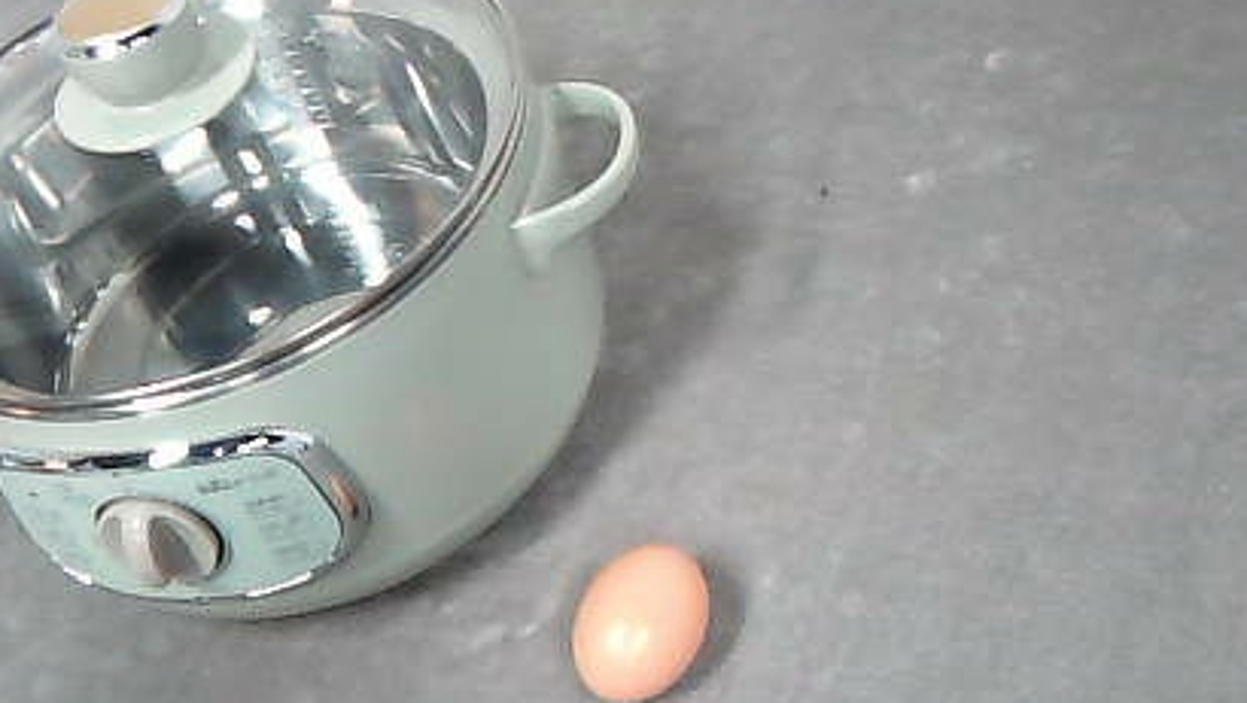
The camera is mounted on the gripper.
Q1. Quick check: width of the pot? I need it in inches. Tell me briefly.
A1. The pot: about 9 inches.

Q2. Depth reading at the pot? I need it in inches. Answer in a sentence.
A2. The depth is 17 inches.

